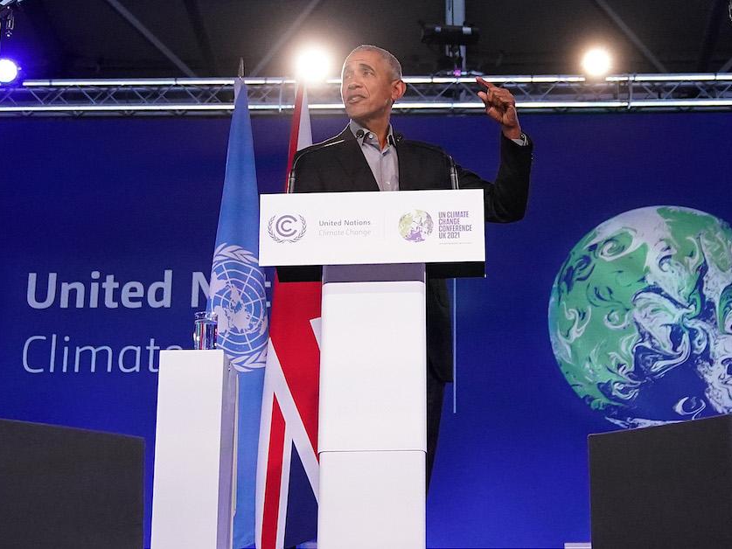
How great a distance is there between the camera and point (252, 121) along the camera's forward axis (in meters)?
5.43

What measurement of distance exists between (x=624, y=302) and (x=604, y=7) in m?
2.25

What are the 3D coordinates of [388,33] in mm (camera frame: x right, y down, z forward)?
(154, -1620, 6786)

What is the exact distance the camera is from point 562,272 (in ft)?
16.7

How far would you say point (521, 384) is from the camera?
4978 mm

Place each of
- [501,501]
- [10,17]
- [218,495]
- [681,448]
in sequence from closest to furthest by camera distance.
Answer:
[681,448] → [218,495] → [10,17] → [501,501]

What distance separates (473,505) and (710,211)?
192 cm

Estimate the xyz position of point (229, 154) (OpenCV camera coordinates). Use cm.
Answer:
(-64, -56, 478)

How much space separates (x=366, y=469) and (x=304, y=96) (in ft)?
9.64

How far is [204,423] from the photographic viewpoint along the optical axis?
2655 millimetres

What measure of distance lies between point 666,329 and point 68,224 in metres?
3.11

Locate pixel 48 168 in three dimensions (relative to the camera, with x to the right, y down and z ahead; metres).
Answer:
(-1.67, -0.56, 5.42)

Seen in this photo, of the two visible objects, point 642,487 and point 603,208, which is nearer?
point 642,487

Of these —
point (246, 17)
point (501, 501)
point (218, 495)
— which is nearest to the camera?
point (218, 495)

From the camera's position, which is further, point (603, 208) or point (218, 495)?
point (603, 208)

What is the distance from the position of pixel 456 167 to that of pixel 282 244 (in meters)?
0.89

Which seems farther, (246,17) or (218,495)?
(246,17)

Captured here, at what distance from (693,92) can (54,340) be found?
166 inches

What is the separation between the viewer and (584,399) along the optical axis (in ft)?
16.2

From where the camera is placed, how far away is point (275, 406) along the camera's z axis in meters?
4.21

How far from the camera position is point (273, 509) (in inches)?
164

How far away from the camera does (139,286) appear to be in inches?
207

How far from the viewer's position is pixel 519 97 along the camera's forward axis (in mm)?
5293
